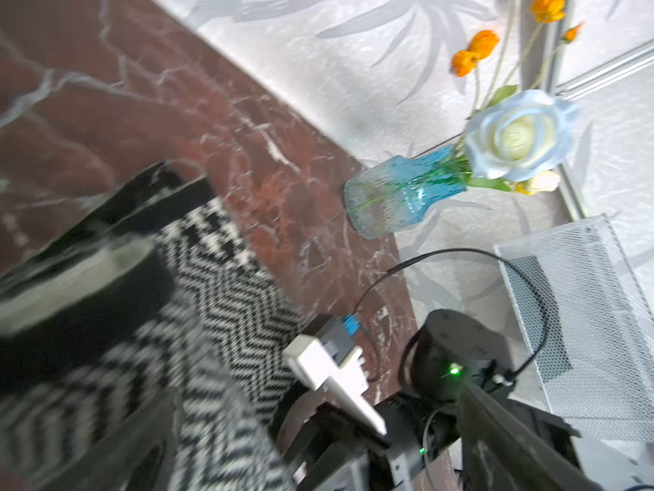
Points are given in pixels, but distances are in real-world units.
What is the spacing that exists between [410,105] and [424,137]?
0.470ft

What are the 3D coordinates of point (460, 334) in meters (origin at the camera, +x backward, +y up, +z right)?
(-0.231, -0.069, 0.109)

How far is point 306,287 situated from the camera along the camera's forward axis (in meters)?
0.354

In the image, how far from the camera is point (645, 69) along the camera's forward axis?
1.871ft

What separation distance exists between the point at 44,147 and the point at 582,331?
820 millimetres

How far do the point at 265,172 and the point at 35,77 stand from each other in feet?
0.686

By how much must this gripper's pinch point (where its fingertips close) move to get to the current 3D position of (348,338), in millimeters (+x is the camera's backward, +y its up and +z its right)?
(-124, -20, 20)

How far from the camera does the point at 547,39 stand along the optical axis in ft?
1.452

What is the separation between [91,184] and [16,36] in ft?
0.320

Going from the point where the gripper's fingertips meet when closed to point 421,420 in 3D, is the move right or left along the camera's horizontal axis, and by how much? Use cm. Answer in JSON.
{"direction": "right", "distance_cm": 8.3}

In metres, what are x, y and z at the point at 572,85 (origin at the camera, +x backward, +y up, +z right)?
(-0.606, 0.323, 0.528)

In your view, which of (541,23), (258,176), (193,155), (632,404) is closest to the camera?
(193,155)

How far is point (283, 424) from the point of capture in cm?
24.5

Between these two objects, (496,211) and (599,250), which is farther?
(496,211)

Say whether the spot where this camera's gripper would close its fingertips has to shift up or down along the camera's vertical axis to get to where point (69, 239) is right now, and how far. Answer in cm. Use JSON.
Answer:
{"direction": "up", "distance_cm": 5.3}

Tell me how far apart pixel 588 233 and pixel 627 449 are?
0.380 m

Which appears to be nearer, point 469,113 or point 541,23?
point 541,23

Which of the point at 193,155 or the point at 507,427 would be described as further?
the point at 193,155

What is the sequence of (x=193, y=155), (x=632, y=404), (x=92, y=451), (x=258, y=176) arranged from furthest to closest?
(x=632, y=404), (x=258, y=176), (x=193, y=155), (x=92, y=451)

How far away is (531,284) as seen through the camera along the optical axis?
56.0 cm

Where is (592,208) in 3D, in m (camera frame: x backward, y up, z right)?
(-0.597, 0.074, 0.559)

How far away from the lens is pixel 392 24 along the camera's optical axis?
407mm

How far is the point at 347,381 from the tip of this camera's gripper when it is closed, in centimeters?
12.3

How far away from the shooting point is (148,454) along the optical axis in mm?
77

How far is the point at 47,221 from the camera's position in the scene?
16.0 cm

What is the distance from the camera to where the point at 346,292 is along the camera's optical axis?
439mm

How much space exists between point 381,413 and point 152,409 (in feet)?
0.665
